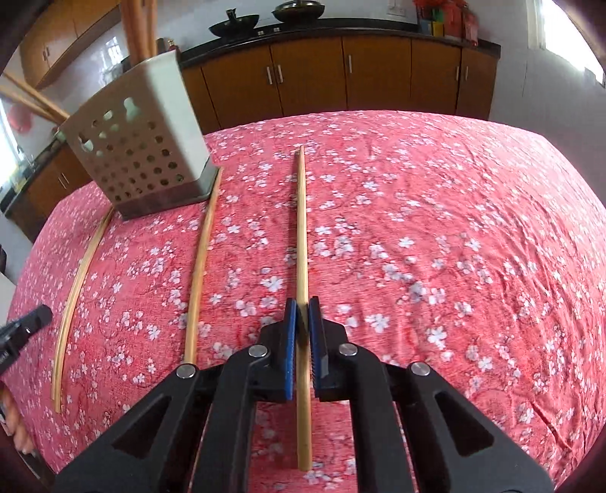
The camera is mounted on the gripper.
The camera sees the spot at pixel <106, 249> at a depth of 19.2 centimetres.
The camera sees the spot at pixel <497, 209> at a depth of 15.7 centimetres.
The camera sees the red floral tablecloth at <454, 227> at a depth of 15.2 centimetres.
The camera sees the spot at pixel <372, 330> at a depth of 11.8 centimetres.
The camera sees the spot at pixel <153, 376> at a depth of 11.1 centimetres.
